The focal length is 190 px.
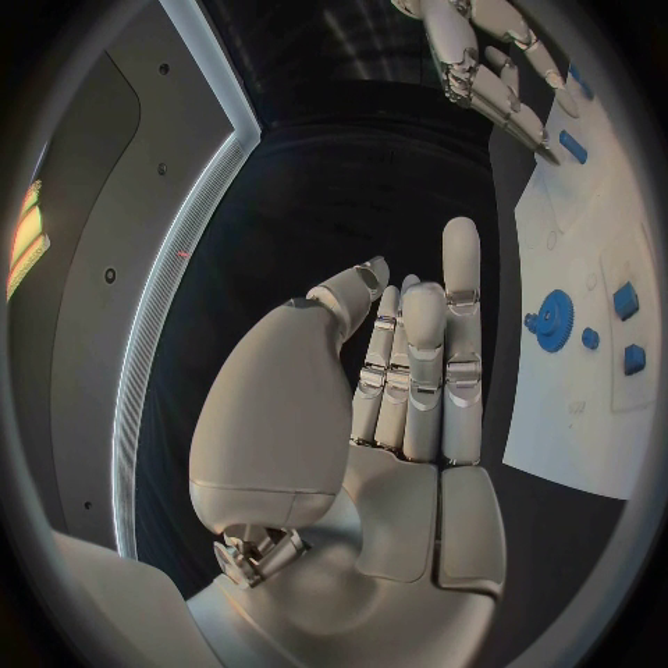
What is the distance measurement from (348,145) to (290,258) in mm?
737

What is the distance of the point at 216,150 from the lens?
1359mm

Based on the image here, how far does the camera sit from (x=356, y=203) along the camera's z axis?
805 mm

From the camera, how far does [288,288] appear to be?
0.813 meters

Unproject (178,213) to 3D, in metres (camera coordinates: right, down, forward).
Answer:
(-1.408, -0.869, 1.203)

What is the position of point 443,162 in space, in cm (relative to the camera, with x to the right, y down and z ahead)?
(55.1, -71.0, 71.7)

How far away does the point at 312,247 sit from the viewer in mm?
825

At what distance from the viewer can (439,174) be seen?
705mm

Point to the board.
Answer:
(585, 237)

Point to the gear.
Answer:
(555, 320)

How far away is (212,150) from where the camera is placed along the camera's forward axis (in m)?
1.332

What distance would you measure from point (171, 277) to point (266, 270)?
43.23 inches

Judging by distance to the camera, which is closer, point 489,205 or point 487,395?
point 487,395

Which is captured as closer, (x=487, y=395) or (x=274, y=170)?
(x=487, y=395)

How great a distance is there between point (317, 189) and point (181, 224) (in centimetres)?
131.8

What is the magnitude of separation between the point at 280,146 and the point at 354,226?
1.196 metres

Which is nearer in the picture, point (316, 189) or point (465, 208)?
point (465, 208)

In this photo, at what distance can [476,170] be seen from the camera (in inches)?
25.63

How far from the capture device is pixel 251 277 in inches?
36.37
